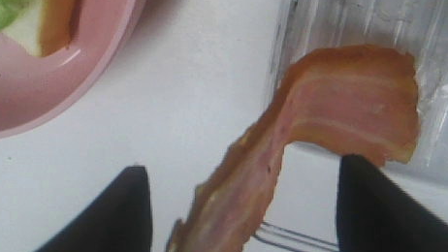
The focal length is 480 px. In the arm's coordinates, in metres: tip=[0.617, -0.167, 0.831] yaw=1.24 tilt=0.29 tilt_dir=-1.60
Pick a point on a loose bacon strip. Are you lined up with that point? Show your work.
Loose bacon strip: at (336, 110)
Where the gripper would land: (235, 195)
Offset right in the image ≈ 0.021 m
Offset up in the image ≈ -0.010 m (as if seen from straight overhead; perspective puts the point's pixel above the landing spot)
Image right, in the arm's axes = (cos(yaw), sin(yaw)) = (cos(1.24), sin(1.24)) = (0.325, 0.946)
Image up, in the arm's axes = (-sin(yaw), cos(yaw)) = (-0.946, 0.325)
Move = offset right × image right + offset up × image up = 0.021 × (0.325, 0.946) + (-0.010) × (-0.946, 0.325) = (0.016, 0.017) m
Target = tip + move = (0.617, -0.167) + (0.016, 0.017) = (0.633, -0.150) m
Distance to move = √(0.016² + 0.017²) = 0.023 m
Lined up (within 0.02 m)? 0.023 ≥ 0.02, so no
